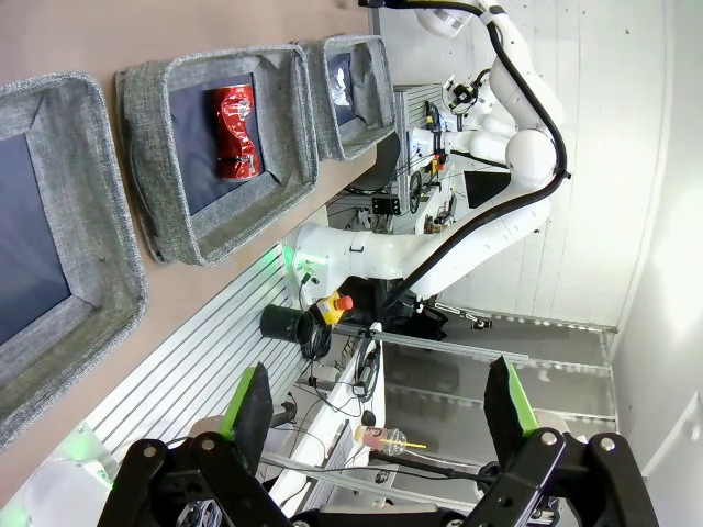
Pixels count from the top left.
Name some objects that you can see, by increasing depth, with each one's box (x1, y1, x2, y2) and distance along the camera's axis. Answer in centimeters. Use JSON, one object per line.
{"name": "gray fabric basket", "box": [0, 72, 147, 450], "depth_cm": 25.9}
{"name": "crushed red can", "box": [212, 85, 261, 181], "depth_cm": 47.5}
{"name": "gray fabric basket", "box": [116, 45, 319, 266], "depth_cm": 55.7}
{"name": "gray fabric basket", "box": [300, 35, 395, 160], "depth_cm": 82.6}
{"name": "black cylindrical cup", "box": [260, 304, 314, 345], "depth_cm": 89.5}
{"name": "clear plastic bottle", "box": [355, 426, 406, 456], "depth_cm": 126.5}

